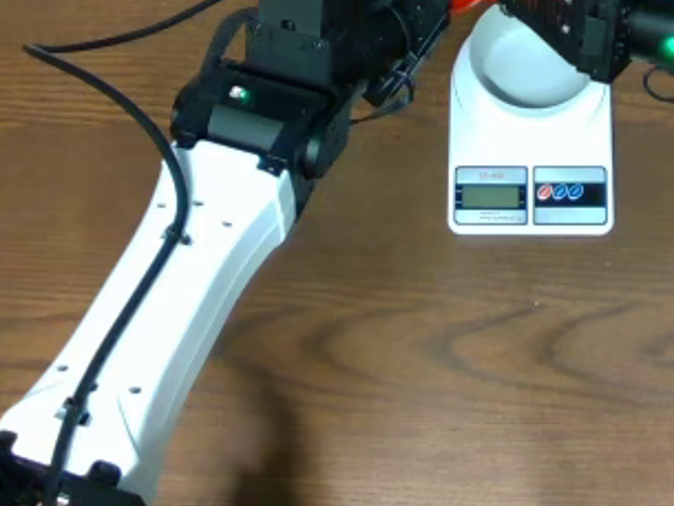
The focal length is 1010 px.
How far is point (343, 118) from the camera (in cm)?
57.2
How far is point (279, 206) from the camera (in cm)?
52.0
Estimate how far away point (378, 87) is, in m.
0.707
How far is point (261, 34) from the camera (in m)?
0.566
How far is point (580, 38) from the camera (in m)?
0.678
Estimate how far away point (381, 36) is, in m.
0.640
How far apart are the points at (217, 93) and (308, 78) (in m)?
0.056
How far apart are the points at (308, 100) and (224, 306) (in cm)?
11.8
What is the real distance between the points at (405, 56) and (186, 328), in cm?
27.4
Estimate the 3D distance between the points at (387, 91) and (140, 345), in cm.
30.4
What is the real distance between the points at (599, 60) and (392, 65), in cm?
13.5
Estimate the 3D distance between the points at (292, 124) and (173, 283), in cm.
10.8
